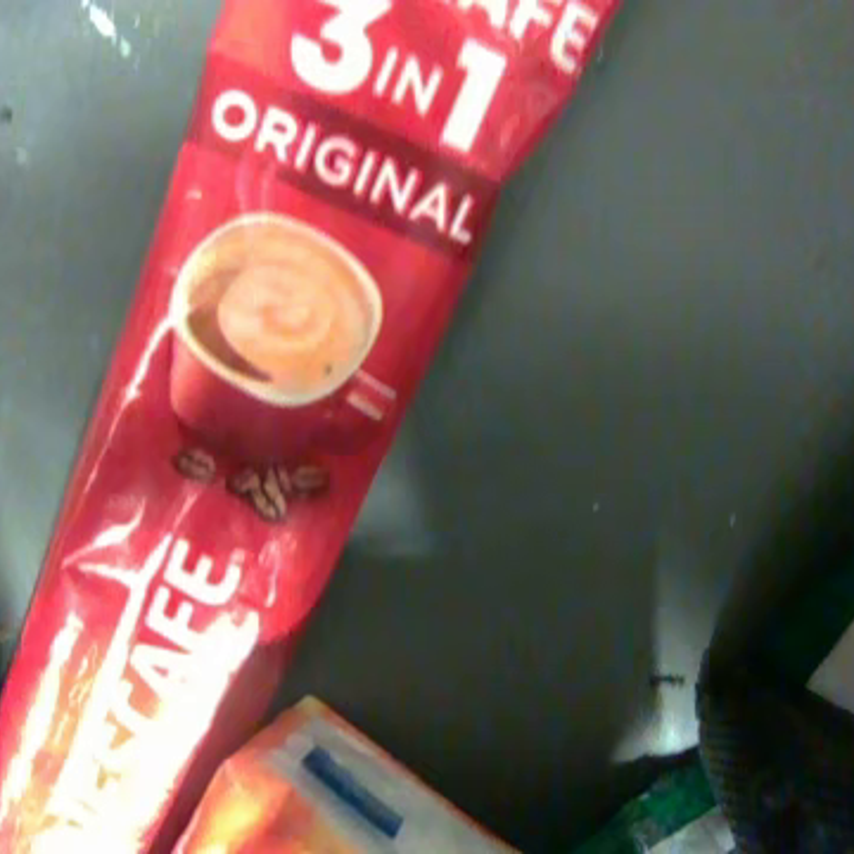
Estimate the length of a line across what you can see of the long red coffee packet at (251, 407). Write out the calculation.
True span ≈ 2.9 cm
Edges: (120, 341), (374, 469)
Apparent span = √((374 − 120)² + (469 − 341)²) = 284 px
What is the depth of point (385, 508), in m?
0.087
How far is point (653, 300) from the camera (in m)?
0.080
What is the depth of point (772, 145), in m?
0.076
